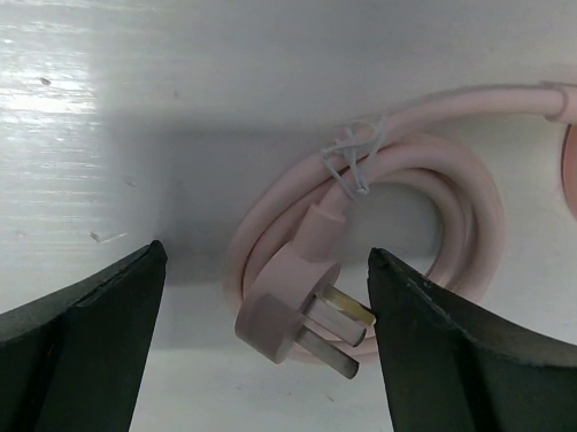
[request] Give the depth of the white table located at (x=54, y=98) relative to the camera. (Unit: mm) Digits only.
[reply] 120
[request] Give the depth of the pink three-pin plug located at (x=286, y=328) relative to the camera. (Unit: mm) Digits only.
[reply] 124
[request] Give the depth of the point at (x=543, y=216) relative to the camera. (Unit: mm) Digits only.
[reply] 165
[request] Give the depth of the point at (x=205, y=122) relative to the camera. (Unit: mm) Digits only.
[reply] 130
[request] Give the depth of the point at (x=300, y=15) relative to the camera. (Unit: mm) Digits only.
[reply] 118
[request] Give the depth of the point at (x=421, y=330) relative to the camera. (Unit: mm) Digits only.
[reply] 95
